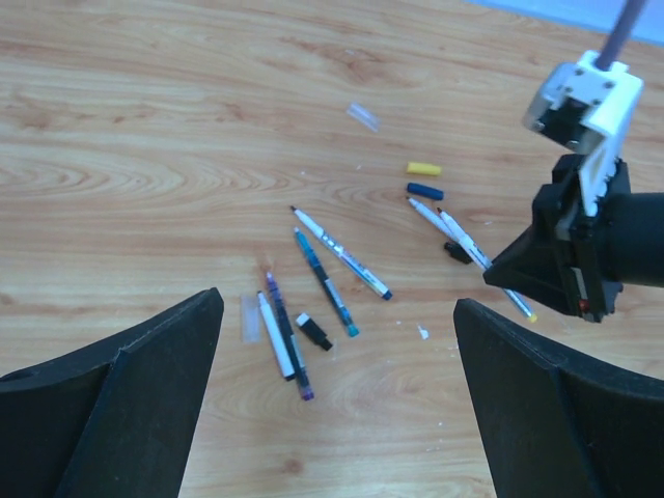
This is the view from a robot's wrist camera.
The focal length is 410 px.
depth of the surface at <534, 264> (centimeters) = 29.4
distance between the surface at <58, 442> and the surface at <46, 52> (centimeters) = 46.9
camera range to the surface at <386, 271> (centimeters) = 41.9
the surface at <46, 52> camera depth (centimeters) = 39.5
the surface at <231, 319> camera distance (centimeters) = 36.4
the surface at <58, 442> or the surface at <467, 63> farther away = surface at <467, 63>
